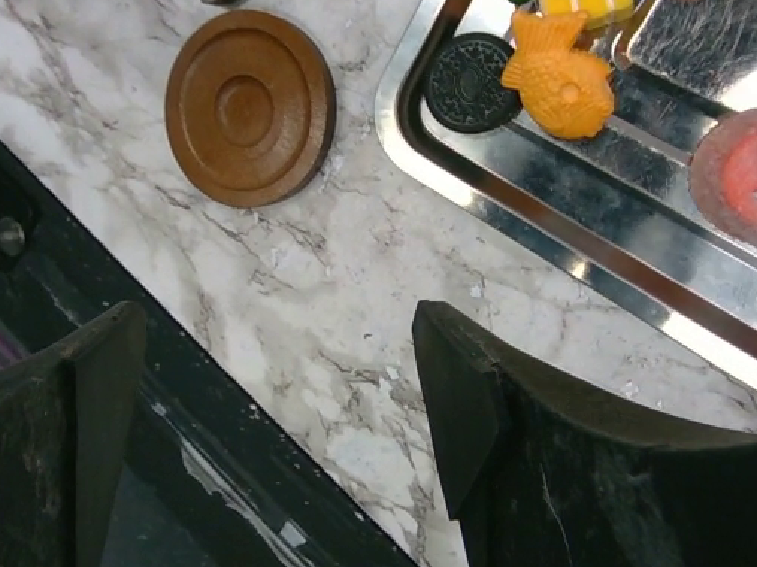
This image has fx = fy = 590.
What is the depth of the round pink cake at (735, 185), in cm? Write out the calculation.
Actual size ~ 4.8 cm
Endpoints: (735, 114), (735, 236)
Size in the image = 236 - 114 = 122 px
Distance from the camera = focal length * actual size / size in the image = 590 * 4.8 / 122 = 23.2 cm
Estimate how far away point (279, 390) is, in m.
0.366
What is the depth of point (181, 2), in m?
0.350
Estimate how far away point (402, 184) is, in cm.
30.6
